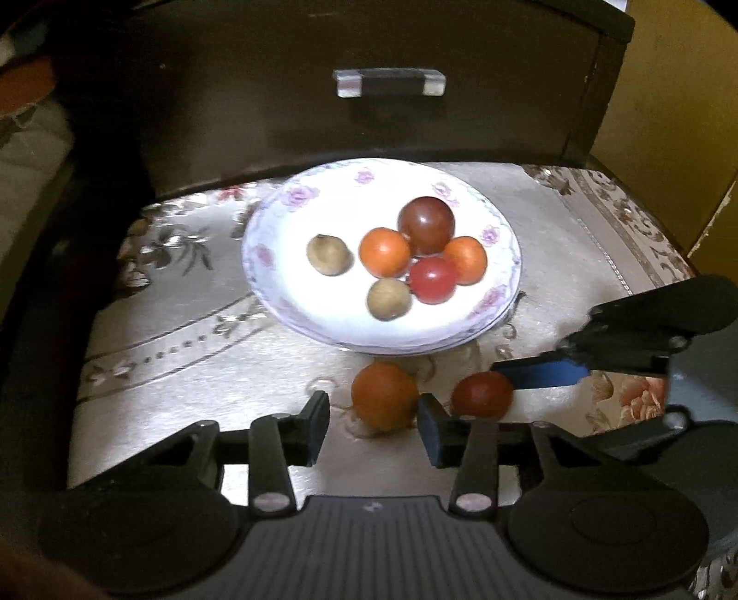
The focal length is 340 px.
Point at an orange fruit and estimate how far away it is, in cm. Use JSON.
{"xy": [384, 399], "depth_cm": 14.5}
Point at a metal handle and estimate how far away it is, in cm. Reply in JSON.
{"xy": [389, 83], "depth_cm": 22.7}
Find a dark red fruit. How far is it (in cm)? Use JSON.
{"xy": [482, 394], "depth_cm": 15.6}
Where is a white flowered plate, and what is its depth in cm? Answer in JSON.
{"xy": [323, 315], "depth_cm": 20.4}
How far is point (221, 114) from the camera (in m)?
0.229
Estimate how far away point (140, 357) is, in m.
0.190
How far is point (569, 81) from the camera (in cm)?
24.9
